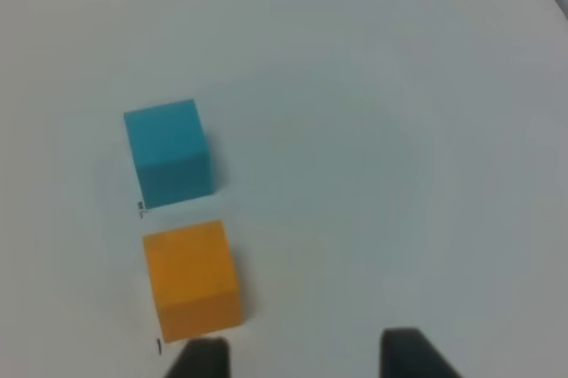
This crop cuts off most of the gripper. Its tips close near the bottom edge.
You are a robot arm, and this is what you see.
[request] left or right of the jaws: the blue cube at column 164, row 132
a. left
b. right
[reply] a
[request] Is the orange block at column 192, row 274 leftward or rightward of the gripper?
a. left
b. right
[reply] a
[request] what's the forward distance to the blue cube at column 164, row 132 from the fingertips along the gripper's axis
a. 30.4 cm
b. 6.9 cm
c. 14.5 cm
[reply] a
